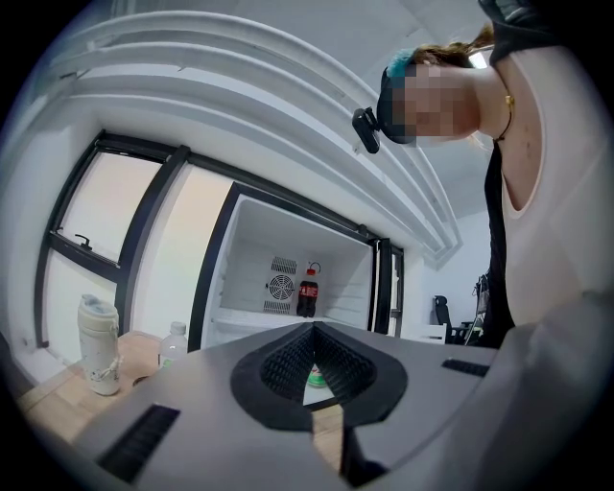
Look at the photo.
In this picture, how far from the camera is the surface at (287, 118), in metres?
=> 0.739
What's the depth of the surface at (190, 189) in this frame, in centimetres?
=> 76.5
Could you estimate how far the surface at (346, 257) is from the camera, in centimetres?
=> 47.3
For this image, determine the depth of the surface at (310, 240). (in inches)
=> 16.1
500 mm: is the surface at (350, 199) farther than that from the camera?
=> yes
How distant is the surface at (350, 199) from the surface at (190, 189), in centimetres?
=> 116.8
